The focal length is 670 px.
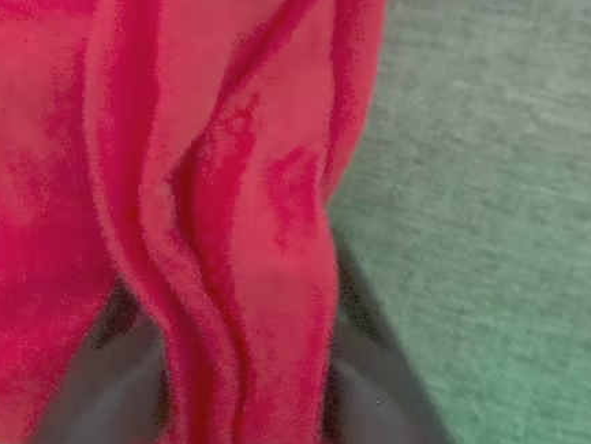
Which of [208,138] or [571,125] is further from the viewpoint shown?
[571,125]

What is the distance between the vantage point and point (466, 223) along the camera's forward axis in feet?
0.321

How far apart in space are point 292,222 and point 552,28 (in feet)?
0.162

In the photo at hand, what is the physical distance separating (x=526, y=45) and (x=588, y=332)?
0.134ft

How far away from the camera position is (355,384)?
0.072 meters

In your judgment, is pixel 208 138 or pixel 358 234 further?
pixel 358 234

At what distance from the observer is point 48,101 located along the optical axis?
8.2 cm

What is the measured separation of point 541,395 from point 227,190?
0.056 m

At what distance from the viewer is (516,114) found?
9.6 cm

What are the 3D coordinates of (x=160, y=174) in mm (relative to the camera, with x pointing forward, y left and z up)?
(75, 15, 5)

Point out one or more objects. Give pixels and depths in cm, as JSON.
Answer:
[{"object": "green glow", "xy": [552, 376], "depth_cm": 10.1}]

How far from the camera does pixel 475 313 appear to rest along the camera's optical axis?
0.327ft

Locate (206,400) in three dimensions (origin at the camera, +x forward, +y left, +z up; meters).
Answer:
(0.084, 0.011, -0.022)

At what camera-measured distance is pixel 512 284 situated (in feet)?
0.326

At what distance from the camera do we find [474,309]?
0.100 meters

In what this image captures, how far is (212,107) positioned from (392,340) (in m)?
0.032

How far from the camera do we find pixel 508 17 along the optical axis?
9.5 centimetres
